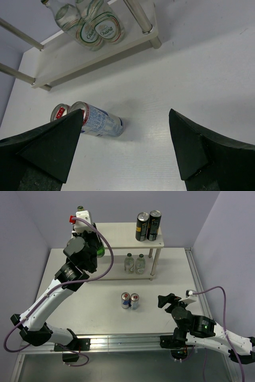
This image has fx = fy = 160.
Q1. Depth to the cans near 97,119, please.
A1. The depth of the cans near 97,119 is 30.9 cm.

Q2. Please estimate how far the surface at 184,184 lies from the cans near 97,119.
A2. The surface at 184,184 and the cans near 97,119 are 22.9 cm apart.

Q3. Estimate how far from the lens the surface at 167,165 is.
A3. The distance between the lens and the surface at 167,165 is 31.0 cm.

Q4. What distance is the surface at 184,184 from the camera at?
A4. From the viewpoint of this photo, the surface at 184,184 is 10.4 cm away.

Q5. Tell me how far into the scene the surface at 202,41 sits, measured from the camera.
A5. The scene depth at the surface at 202,41 is 36.6 cm.

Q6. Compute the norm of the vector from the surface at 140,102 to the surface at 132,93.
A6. A string stretched from the surface at 140,102 to the surface at 132,93 would measure 3.6 cm.

